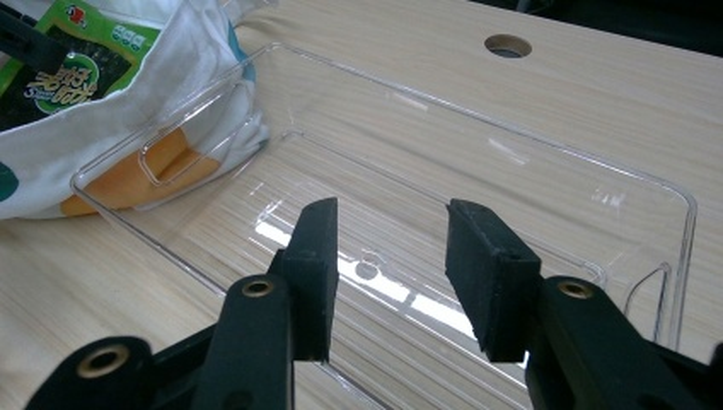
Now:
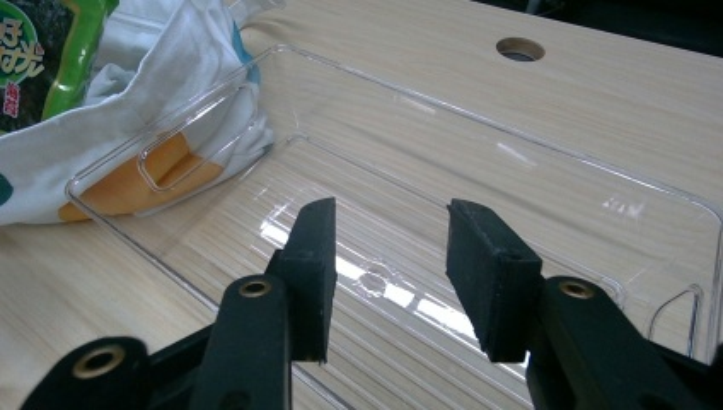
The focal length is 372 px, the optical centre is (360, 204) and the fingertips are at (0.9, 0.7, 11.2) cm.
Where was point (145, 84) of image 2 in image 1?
[147, 81]
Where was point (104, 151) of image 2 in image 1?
[107, 145]
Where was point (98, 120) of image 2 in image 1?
[102, 115]
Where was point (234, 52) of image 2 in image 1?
[230, 50]
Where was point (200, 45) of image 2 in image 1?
[198, 44]
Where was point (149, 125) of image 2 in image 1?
[150, 120]
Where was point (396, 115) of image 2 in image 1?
[389, 111]
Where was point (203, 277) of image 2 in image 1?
[203, 268]
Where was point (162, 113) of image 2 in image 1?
[163, 109]
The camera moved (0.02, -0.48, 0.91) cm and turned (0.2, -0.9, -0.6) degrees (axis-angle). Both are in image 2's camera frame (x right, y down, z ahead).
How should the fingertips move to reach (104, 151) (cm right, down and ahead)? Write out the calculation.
Same point in image 1: (107, 145)
Lens distortion: small
Corrected for the turn = (107, 145) rotated by (-0.2, 0.9, 0.6) degrees = (116, 144)
Parallax in x = 116 − 104 = 12 px
Pixels from centre = 116 − 360 = -244 px
Depth = (focal length × move right − pixels from centre × move ahead) / parallax = (372 × 0.02 − (-244) × 0.91) / 12 = (7.44 − (-222.04)) / 12 = 229.48 / 12 = 19.1 cm
Right of the camera ≈ -13.3 cm
Down from the camera ≈ -2.8 cm
Offset = (right, down, depth) − fingertips = (-13.3, -2.8, 19.1) − (0.9, 0.7, 11.2) = (-14.2, -3.5, 7.9) cm
Would closing now pinch that exact spot? no
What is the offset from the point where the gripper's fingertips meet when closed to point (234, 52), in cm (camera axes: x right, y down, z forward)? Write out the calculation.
Same point in image 1: (230, 50)
Lens distortion: small
Corrected for the turn = (230, 50) rotated by (-0.2, 0.9, 0.6) degrees = (238, 51)
Parallax in x = 238 − 234 = 4 px, too small to triangulate
Estimated depth ≈ 25.7 cm
Right of the camera = (x − centre x) × depth / focal length = (234 − 360) × 25.7 / 372 = -8.7 cm
Down from the camera = (y − centre y) × depth / focal length = (52 − 204) × 25.7 / 372 = -10.5 cm
Offset = (right, down, depth) − fingertips = (-8.7, -10.5, 25.7) − (0.9, 0.7, 11.2) = (-9.6, -11.2, 14.5) cm
Would closing now pinch that exact spot? no
